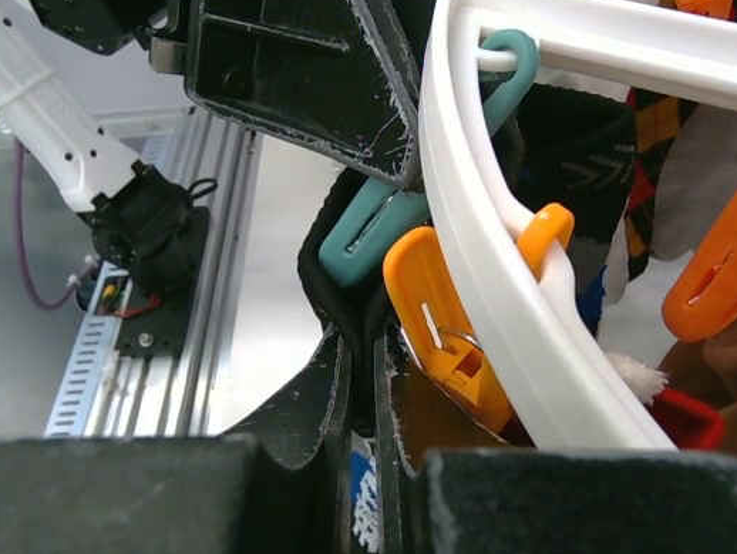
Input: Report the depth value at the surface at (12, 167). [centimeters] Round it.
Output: 78
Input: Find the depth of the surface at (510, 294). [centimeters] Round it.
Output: 9
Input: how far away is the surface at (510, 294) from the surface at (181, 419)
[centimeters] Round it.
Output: 50
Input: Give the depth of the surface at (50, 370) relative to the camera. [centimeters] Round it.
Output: 58
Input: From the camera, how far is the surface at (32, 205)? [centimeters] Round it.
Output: 73
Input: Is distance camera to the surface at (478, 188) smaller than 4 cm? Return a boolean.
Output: false
